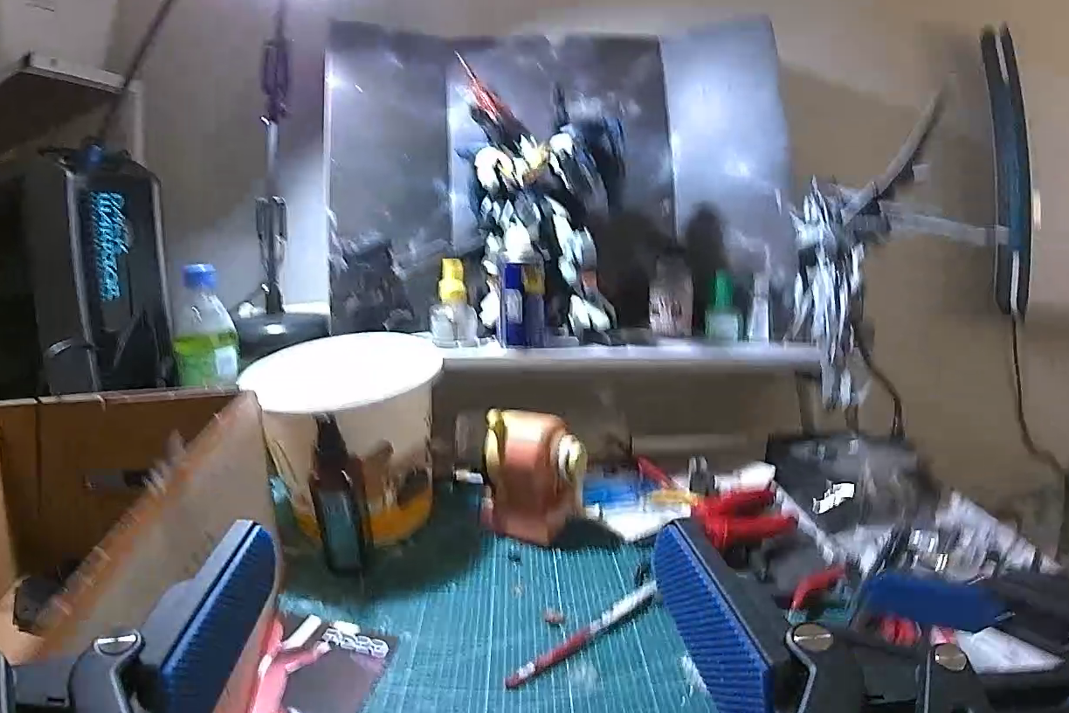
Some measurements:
From the camera's view, to reach the cardboard box at (9, 508), which way must the dark bottle travel horizontally? -> Left.
Is the width of the dark bottle shorter than 5 centimetres? Write 1 for yes and 0 for no. -> 1
